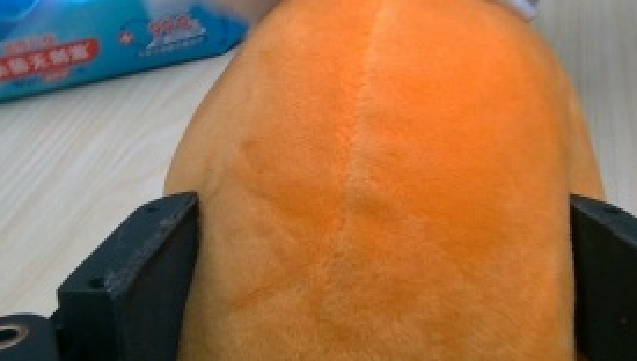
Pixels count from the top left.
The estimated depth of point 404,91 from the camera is 77 mm.
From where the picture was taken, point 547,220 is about 76 mm away.
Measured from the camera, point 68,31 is 247 mm away.
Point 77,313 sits 64 mm from the camera.
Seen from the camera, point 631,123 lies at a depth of 230 mm.
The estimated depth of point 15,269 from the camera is 201 mm.
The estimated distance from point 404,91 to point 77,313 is 55 mm.
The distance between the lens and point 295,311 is 70 mm.
